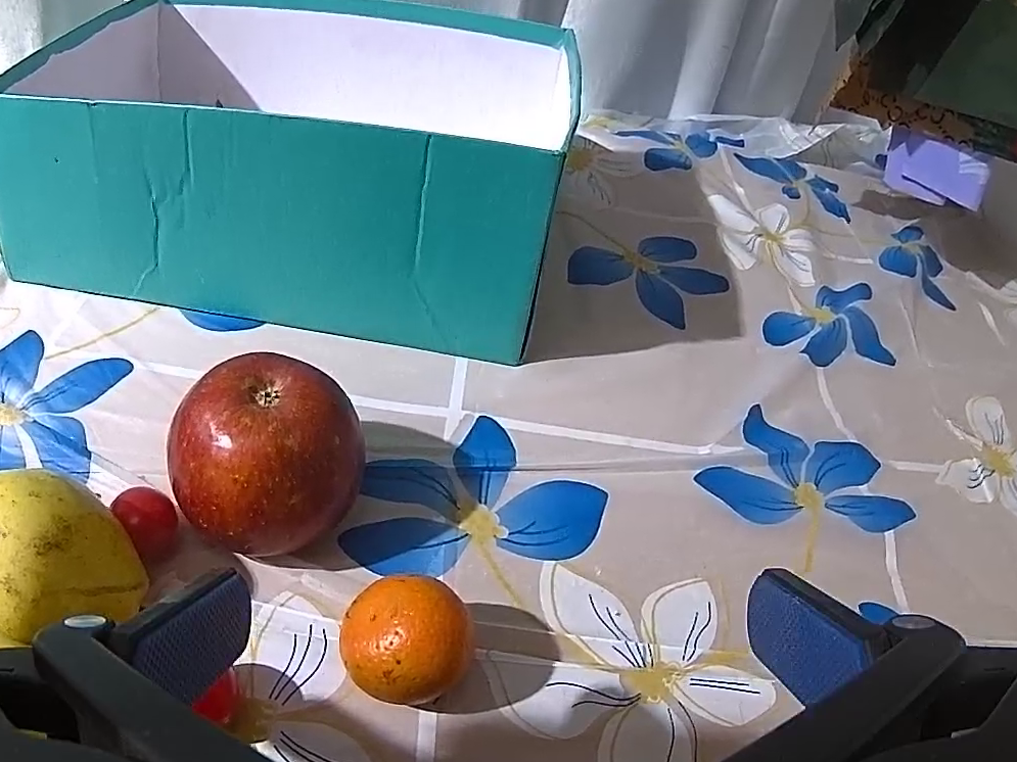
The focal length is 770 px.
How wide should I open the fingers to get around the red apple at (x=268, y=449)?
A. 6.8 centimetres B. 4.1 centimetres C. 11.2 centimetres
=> A. 6.8 centimetres
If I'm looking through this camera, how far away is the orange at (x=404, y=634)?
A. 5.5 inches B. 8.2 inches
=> B. 8.2 inches
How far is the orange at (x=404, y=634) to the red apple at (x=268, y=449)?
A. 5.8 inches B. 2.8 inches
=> B. 2.8 inches
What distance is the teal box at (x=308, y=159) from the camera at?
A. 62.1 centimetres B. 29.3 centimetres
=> B. 29.3 centimetres
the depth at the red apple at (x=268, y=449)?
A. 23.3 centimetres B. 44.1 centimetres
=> A. 23.3 centimetres
